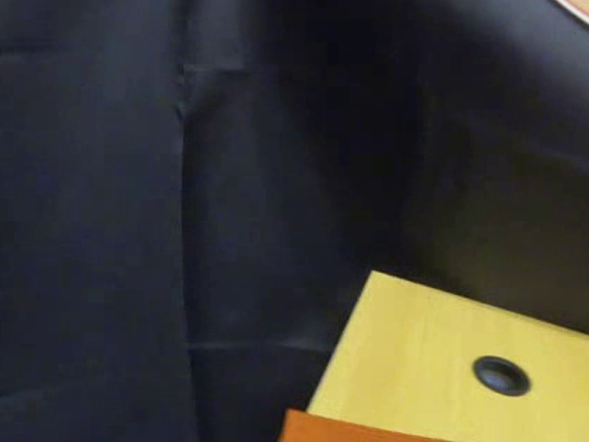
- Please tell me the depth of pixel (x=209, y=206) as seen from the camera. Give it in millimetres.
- Estimated at 445 millimetres.
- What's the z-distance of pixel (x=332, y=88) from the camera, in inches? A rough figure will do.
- That's 16 inches.
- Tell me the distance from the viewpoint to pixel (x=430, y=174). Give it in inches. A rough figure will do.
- That's 16 inches.
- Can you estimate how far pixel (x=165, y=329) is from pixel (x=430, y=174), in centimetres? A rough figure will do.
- approx 30 centimetres
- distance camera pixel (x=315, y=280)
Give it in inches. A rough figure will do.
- It's 19 inches away.
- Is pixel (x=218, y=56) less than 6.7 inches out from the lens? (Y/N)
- N
